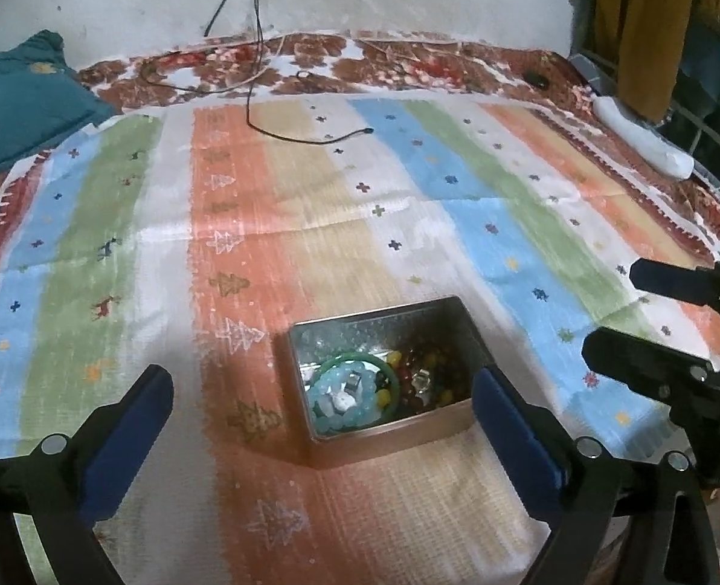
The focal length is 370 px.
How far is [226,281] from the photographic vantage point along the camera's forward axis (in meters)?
0.355

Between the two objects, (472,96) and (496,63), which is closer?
(472,96)

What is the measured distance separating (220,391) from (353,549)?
160 mm

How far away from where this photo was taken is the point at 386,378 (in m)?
0.311

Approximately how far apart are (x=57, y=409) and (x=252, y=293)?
223 millimetres

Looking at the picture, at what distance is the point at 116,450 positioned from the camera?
0.068 meters

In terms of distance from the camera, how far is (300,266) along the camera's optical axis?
15.40 inches

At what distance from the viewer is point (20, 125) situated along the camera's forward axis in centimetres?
45.2

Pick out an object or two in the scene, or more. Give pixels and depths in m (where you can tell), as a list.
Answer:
- charging cable (309, 142)
- striped bedspread (254, 206): 0.444 m

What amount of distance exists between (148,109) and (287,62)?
1.244ft

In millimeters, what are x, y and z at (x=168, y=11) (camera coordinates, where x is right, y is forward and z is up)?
(-507, 696, 768)

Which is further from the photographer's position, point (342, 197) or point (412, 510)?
point (342, 197)

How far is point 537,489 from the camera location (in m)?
0.070

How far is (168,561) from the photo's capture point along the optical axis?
17.7 cm

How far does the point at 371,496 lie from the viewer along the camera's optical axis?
242 millimetres

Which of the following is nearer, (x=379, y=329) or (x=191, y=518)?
(x=191, y=518)

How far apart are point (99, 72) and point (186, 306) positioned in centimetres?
85.6

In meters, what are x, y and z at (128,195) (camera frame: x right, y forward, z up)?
(-0.318, 0.428, 0.131)
